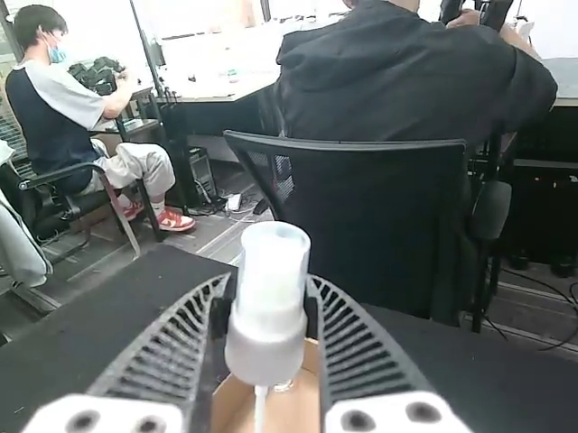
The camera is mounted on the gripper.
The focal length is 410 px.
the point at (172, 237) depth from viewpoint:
2217 millimeters
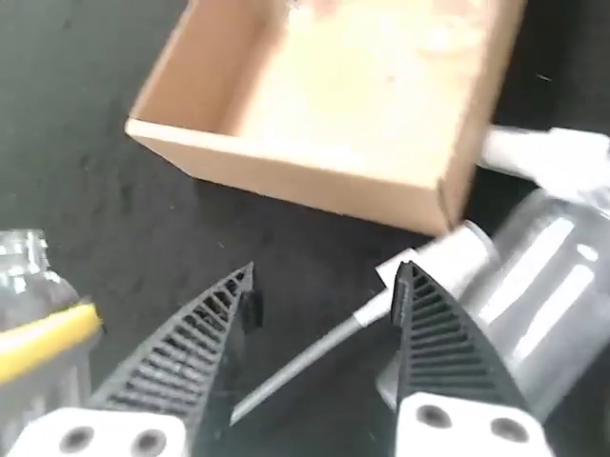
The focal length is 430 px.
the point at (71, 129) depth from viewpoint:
349 millimeters
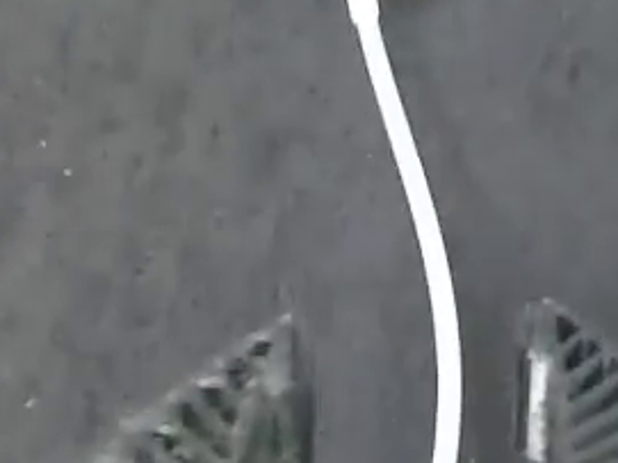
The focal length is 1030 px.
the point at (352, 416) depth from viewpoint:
158 millimeters
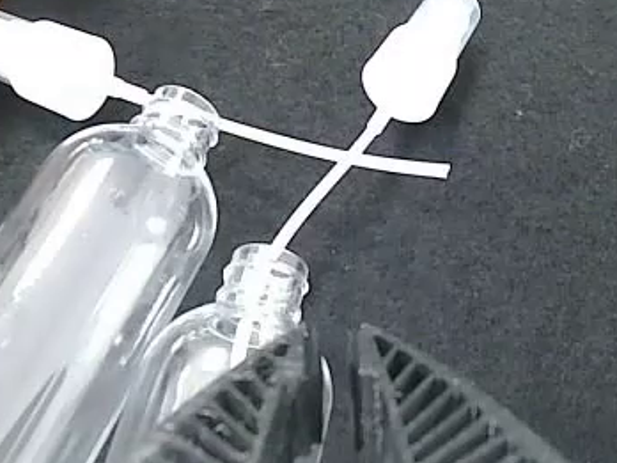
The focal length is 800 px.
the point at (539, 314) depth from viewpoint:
202 millimeters
